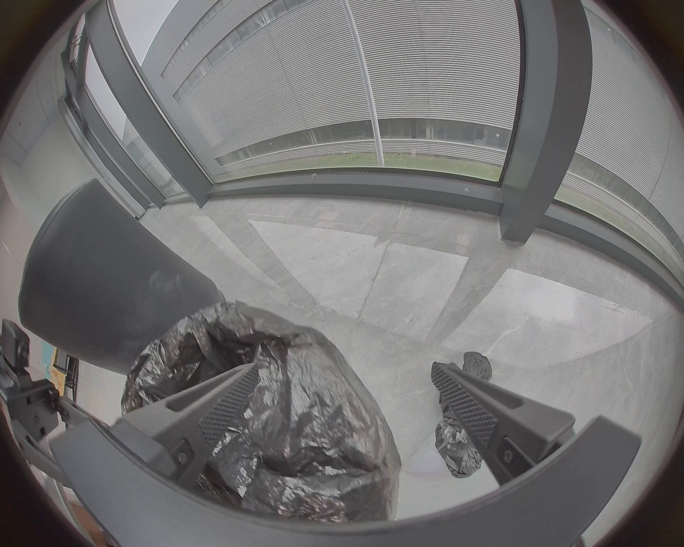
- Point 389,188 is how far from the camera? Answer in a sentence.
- It's 48.6 cm away.
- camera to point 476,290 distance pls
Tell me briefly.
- About 31.4 cm from the camera.
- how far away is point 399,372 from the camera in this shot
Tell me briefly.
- About 28.2 cm.
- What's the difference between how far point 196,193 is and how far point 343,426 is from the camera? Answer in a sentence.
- Depth difference is 82.3 cm.
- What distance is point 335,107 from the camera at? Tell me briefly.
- About 41.8 cm.
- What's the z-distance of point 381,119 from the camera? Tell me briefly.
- 40.7 cm or so.
